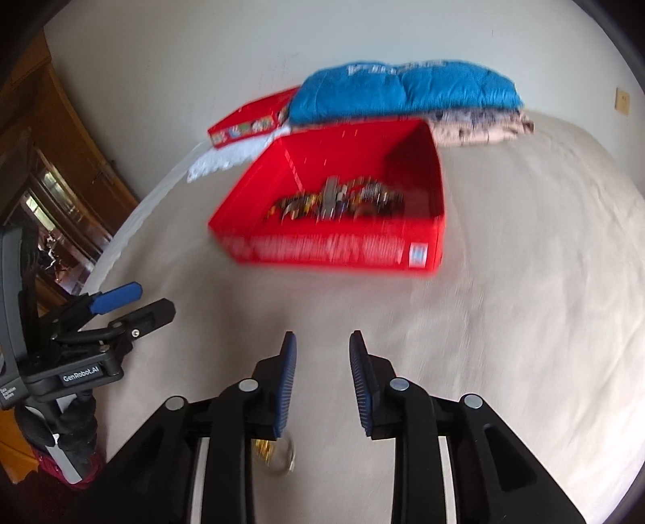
depth order the point at 257,115 vs the point at 387,138 - farther - the point at 257,115
spatial distance the point at 251,424 to the point at 125,167 - 174.4 cm
real distance the point at 215,157 to the point at 142,223 - 26.7 cm
depth reading for the point at 125,167 - 108.3 cm
greater camera distance (the point at 215,157, the point at 323,296) - the point at 215,157
which farther the point at 251,424 vs the point at 142,223 - the point at 142,223
